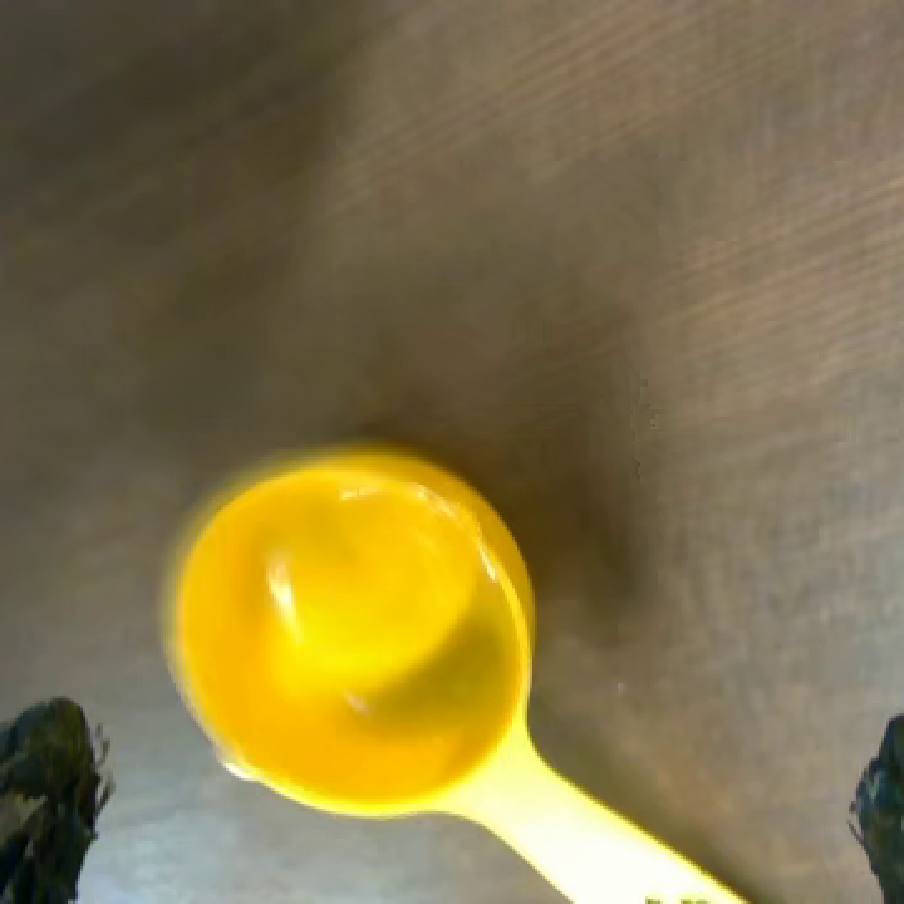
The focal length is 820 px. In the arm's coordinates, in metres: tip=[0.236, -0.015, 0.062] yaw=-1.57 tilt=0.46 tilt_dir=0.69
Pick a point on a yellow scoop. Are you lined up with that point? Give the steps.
Yellow scoop: at (350, 606)
Where the gripper would land: (596, 606)
Offset right in the picture ≈ -0.050 m
Offset up in the picture ≈ -0.003 m
Picture right, in the arm's axes = (cos(yaw), sin(yaw)) = (cos(-1.57), sin(-1.57)) = (0.001, -1.000)
Picture up, in the arm's axes = (-sin(yaw), cos(yaw)) = (1.000, 0.001)
Move = offset right × picture right + offset up × picture up = -0.050 × (0.001, -1.000) + (-0.003) × (1.000, 0.001) = (-0.003, 0.050) m
New position = tip + move = (0.236, -0.015) + (-0.003, 0.050) = (0.233, 0.035) m
Length of the move = √((-0.003)² + 0.050²) = 0.050 m
Lined up (within 0.02 m)? 0.050 ≥ 0.02, so no
